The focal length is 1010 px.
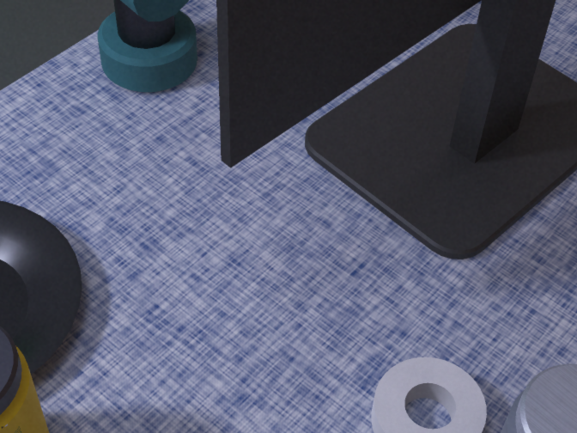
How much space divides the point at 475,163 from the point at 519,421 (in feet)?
0.991

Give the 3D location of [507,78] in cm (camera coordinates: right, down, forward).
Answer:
(15.6, -9.8, 71.3)

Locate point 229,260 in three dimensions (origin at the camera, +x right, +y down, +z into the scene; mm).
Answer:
(-41, 31, 711)

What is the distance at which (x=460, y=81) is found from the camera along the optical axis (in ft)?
2.701

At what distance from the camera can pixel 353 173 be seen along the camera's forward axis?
0.754 meters

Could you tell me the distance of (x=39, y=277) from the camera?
2.250 ft

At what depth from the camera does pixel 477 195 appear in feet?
2.441

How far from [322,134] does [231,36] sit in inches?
11.40

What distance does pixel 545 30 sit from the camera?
2.334ft

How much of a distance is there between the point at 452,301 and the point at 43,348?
274mm

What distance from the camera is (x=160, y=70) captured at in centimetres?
79.6

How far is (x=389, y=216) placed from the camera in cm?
73.6

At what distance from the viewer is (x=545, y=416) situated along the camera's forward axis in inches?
19.49

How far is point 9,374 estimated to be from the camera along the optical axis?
20.30 inches

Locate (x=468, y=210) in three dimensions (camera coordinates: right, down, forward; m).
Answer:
(0.132, -0.004, 0.734)
